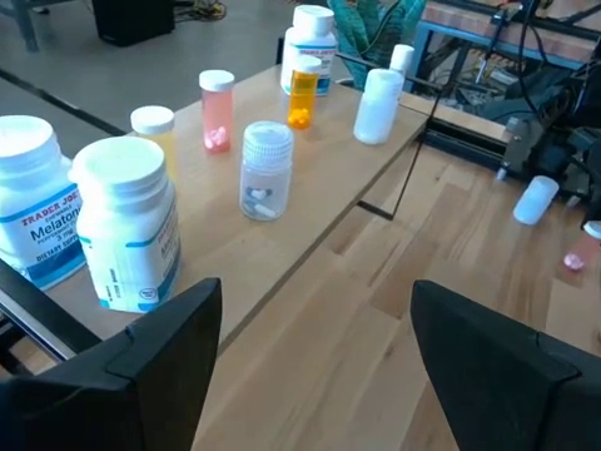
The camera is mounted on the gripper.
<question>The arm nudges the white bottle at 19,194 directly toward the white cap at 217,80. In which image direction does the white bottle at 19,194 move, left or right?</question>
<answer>right</answer>
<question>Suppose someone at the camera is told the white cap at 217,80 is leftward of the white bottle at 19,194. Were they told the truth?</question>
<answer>no</answer>
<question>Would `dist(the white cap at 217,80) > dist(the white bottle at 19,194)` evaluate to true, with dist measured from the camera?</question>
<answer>yes</answer>
